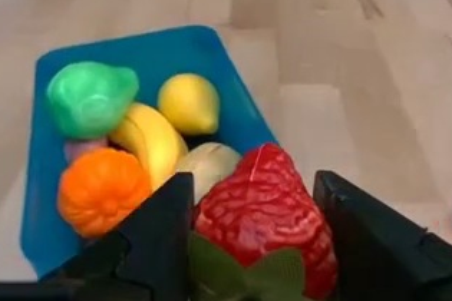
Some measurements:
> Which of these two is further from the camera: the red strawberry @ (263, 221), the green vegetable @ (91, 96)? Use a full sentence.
Of the red strawberry @ (263, 221) and the green vegetable @ (91, 96), the one farther from the camera is the green vegetable.
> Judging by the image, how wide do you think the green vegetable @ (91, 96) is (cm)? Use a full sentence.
Side to side, the width of the green vegetable @ (91, 96) is about 5.2 cm.
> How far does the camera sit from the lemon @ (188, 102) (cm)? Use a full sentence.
Measured from the camera, the lemon @ (188, 102) is 30.7 cm away.
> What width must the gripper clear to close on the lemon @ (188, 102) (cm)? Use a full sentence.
Side to side, the width of the lemon @ (188, 102) is about 4.1 cm.
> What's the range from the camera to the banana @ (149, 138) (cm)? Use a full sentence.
The camera sees the banana @ (149, 138) at a depth of 28.9 cm.
